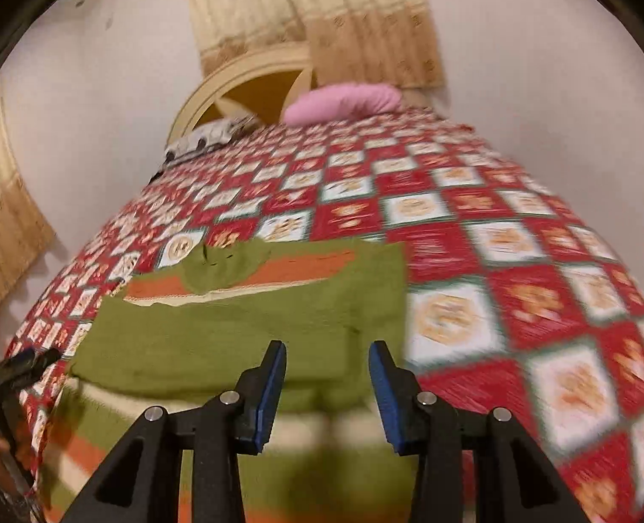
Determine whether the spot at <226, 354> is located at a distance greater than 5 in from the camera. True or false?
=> true
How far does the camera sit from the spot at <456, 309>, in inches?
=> 7.3 in
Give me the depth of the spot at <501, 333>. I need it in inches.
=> 6.2 in
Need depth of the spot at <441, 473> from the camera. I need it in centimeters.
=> 4.1 cm
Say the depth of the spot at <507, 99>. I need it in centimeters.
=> 101.7 cm
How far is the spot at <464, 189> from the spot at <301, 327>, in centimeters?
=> 31.0 cm
